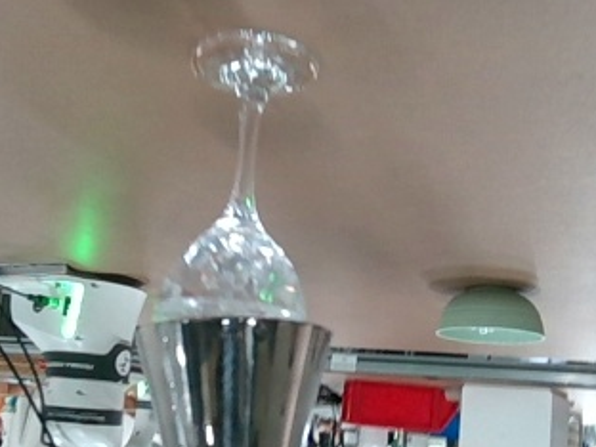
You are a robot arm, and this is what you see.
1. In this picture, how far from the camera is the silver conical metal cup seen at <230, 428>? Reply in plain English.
I'd estimate 14.1 centimeters.
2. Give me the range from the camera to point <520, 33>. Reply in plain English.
I'd say 36.6 centimeters.
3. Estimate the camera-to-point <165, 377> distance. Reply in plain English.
About 14.5 centimeters.
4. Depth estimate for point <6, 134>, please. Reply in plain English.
Its depth is about 54.4 centimeters.
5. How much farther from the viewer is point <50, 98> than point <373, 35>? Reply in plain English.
Point <50, 98> is farther by 10.1 centimeters.
